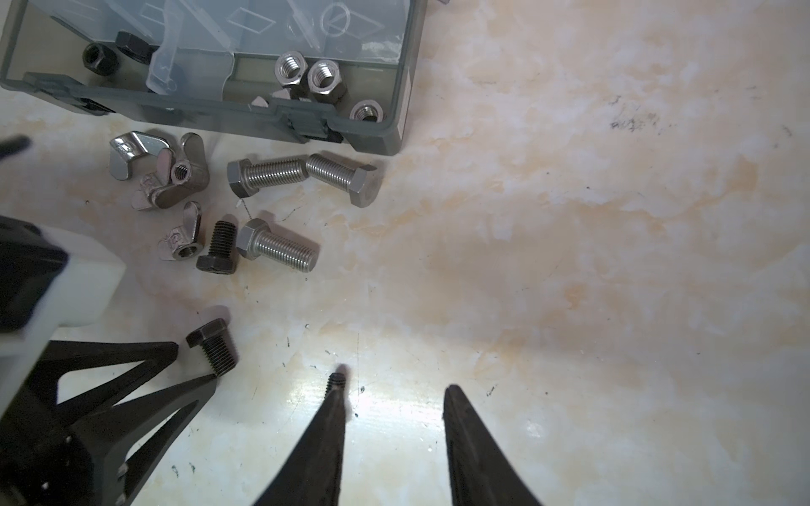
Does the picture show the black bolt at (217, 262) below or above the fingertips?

Above

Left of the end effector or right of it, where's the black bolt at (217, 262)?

Left

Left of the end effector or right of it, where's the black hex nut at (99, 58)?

Left

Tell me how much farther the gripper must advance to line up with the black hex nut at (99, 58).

21.1 centimetres

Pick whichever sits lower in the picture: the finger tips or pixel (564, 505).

Pixel (564, 505)

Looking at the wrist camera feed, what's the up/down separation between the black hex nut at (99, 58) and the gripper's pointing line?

11.3 centimetres up

